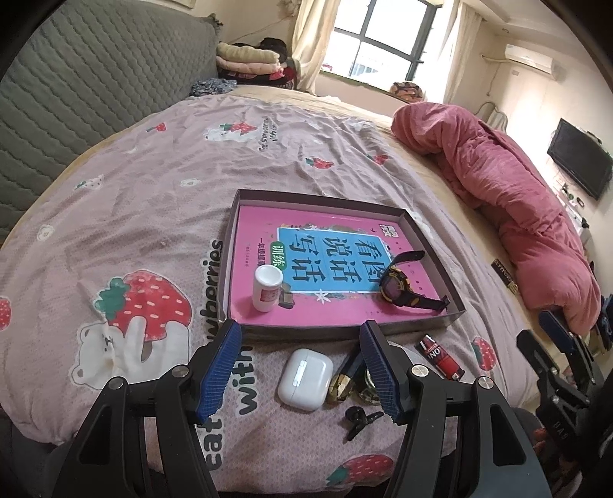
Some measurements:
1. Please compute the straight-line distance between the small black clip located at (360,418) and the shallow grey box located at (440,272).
24.5cm
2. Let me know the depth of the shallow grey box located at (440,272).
31.7cm
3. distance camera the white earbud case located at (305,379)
19.6cm
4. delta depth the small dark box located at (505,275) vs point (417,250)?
7.4cm
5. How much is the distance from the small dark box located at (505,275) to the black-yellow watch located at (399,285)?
40.8cm
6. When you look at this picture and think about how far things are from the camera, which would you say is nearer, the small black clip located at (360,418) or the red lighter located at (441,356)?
the small black clip
